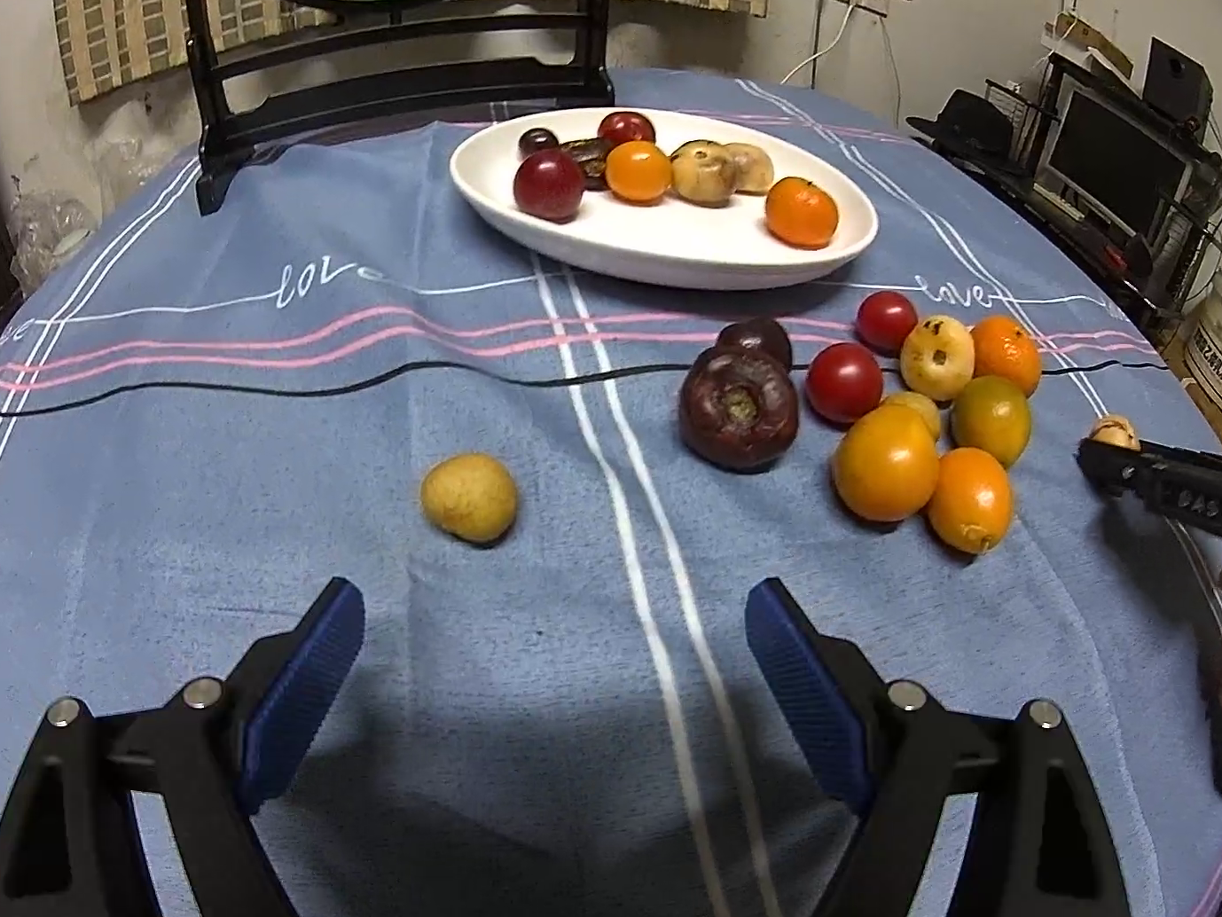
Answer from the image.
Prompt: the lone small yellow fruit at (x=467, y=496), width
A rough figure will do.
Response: 3 centimetres

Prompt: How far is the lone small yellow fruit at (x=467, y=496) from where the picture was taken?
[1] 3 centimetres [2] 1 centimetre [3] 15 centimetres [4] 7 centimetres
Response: 3

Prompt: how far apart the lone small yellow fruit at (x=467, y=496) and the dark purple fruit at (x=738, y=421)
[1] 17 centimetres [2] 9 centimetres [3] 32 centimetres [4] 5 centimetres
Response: 2

